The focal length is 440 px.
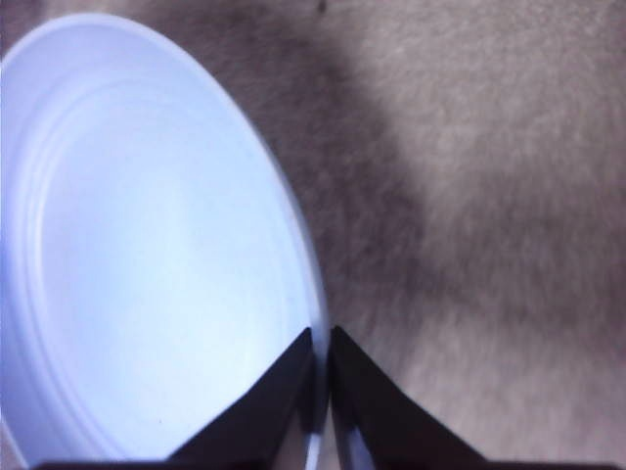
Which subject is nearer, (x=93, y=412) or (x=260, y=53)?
(x=260, y=53)

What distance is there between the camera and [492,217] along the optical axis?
0.419ft

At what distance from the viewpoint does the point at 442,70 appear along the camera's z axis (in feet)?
0.432

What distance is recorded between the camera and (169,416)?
0.553ft

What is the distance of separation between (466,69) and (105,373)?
181mm

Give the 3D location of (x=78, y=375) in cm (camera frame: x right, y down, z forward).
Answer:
(-10.7, 6.3, 19.6)

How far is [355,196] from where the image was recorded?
147 millimetres

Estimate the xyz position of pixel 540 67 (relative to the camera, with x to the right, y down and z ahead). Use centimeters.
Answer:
(5.9, -4.5, 12.0)

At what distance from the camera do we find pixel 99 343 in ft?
0.623

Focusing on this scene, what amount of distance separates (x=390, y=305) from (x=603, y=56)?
0.294 ft

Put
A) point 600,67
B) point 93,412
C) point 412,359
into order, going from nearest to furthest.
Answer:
1. point 600,67
2. point 412,359
3. point 93,412

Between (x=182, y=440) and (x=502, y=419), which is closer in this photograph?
(x=502, y=419)

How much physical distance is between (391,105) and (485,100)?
0.028 meters

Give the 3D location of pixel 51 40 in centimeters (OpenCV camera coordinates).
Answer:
(-9.4, -6.7, 15.3)

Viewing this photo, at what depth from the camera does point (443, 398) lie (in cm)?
13.7

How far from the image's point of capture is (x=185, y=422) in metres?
0.164

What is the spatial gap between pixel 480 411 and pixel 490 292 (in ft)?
0.118

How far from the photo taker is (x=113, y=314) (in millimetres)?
184

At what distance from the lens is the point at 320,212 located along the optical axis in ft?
0.501

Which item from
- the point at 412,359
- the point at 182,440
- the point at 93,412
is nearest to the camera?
the point at 412,359

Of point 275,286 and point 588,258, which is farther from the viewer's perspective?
point 275,286

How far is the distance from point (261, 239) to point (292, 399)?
0.068m
